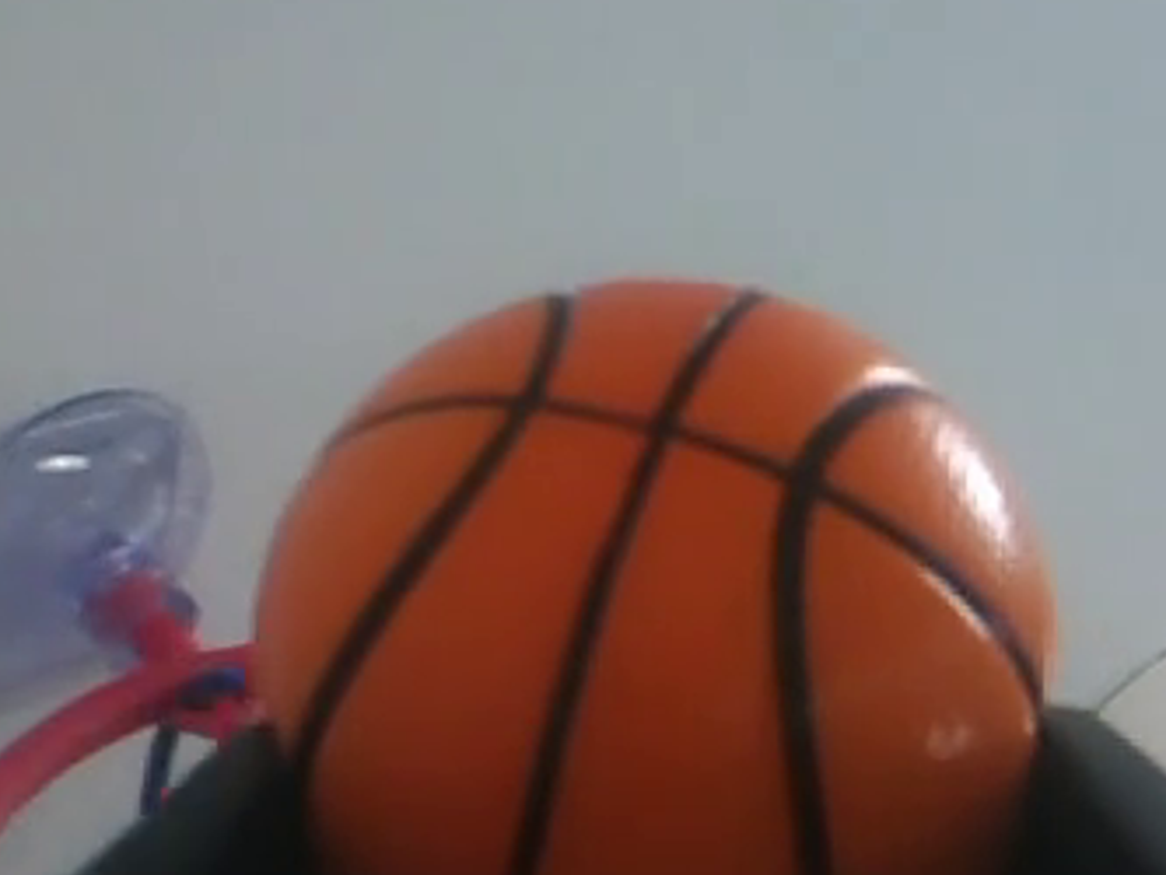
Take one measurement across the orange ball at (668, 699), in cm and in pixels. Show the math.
True size ≈ 5.2 cm
Endpoints: (306, 803), (1050, 591)
Size in pixels = √((1050 − 306)² + (803 − 591)²) = 774 px
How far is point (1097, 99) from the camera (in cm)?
41.2
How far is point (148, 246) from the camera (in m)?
0.191
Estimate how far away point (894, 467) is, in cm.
11.1
